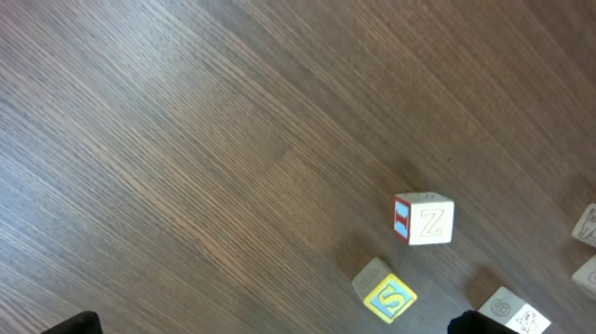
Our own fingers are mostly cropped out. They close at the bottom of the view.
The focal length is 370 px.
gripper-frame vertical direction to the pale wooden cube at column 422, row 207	down
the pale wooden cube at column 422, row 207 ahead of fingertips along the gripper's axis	14.5 cm
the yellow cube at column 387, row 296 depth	25.5 cm
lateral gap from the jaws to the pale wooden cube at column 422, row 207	9.3 cm to the right
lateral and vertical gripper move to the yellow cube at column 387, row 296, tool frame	7.3 cm to the right, 9.9 cm down
